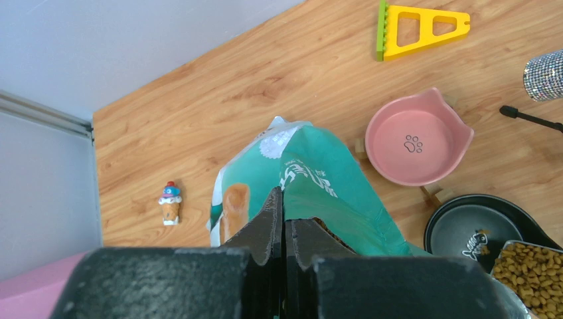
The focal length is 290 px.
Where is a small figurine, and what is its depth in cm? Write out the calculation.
Location: (170, 199)
Edge pixels: (170, 181), (170, 224)
Apparent span = 224 - 181 = 43 px
Physical span ≈ 7.9 cm
Distance = focal length × physical span / apparent span = 290 × 7.9 / 43 = 53.3 cm
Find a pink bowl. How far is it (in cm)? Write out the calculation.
Location: (419, 136)
Edge pixels: (379, 172), (451, 109)
Apparent span = √((451 - 379)² + (172 - 109)²) = 96 px
Physical span ≈ 12.5 cm
Distance = focal length × physical span / apparent span = 290 × 12.5 / 96 = 37.8 cm
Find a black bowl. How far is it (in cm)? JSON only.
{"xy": [477, 220], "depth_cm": 36.4}
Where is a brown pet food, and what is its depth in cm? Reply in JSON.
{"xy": [526, 269], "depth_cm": 29.0}
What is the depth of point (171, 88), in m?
0.618
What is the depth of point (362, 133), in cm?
46.4
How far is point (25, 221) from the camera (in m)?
0.521
